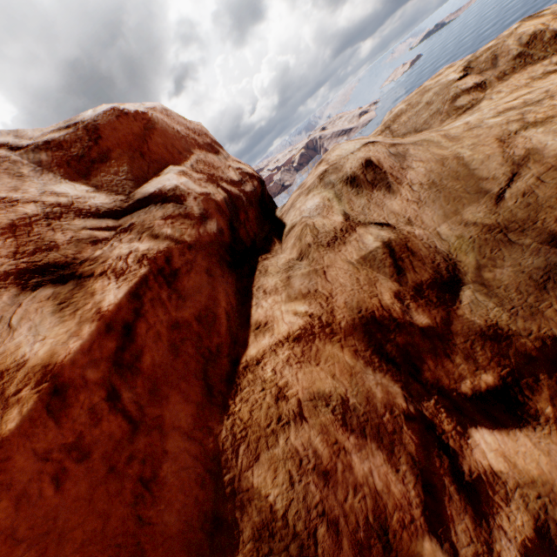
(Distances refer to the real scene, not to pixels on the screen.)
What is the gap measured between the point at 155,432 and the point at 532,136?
5.68 meters

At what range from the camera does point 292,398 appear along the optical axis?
253 cm

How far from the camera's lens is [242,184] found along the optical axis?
5207 millimetres

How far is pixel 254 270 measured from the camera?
4.06 m

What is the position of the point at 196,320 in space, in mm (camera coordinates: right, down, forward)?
(-872, 447, 2951)

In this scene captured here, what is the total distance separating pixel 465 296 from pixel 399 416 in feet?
5.80

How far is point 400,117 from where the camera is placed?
8031 millimetres

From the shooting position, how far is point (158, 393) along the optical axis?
7.96ft

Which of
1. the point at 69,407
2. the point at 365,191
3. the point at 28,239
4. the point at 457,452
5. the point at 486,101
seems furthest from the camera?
the point at 486,101

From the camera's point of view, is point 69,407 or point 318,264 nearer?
point 69,407

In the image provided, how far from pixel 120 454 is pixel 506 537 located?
9.99 feet

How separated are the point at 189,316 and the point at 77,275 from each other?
1.12 meters

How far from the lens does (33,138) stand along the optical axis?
4.28 metres

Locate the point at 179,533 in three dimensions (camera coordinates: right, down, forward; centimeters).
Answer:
(-75, 194, 213)

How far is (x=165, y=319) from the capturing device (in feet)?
9.08

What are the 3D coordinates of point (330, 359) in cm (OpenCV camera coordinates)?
(55, 86, 297)

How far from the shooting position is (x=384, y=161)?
5.22m

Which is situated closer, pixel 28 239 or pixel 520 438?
pixel 520 438

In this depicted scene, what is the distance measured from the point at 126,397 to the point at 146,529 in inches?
37.0

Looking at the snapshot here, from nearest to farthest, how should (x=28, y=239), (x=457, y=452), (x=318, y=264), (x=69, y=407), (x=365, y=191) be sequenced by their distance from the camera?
(x=69, y=407) < (x=457, y=452) < (x=28, y=239) < (x=318, y=264) < (x=365, y=191)

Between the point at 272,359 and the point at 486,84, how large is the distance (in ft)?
24.6

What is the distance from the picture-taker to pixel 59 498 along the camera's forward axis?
180 centimetres

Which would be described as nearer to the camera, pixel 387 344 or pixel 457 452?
pixel 457 452
